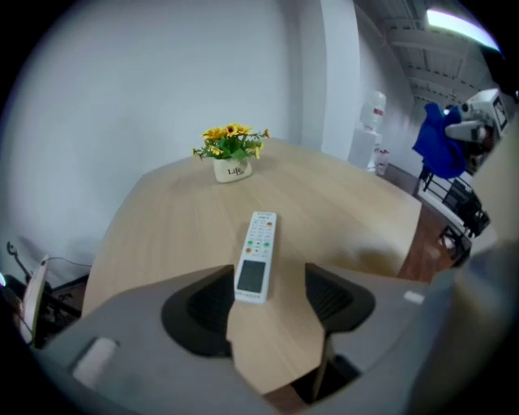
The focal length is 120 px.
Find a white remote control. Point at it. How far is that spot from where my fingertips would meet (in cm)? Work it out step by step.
Where the fingertips would meet: pixel (269, 261), depth ≈ 11.0 cm
White remote control: pixel (257, 255), depth ≈ 17.5 cm
Ahead = object depth - fingertip depth = 17.5 - 11.0 = 6.5 cm
Right of the fingertips ≈ -1.4 cm
Down from the fingertips ≈ 2.3 cm
Total distance = sqrt(ahead^2 + right^2 + down^2) = sqrt(6.5^2 + (-1.4)^2 + 2.3^2) = 7.0 cm
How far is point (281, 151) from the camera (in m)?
0.586
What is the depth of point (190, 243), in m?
0.207
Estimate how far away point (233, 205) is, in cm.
28.7
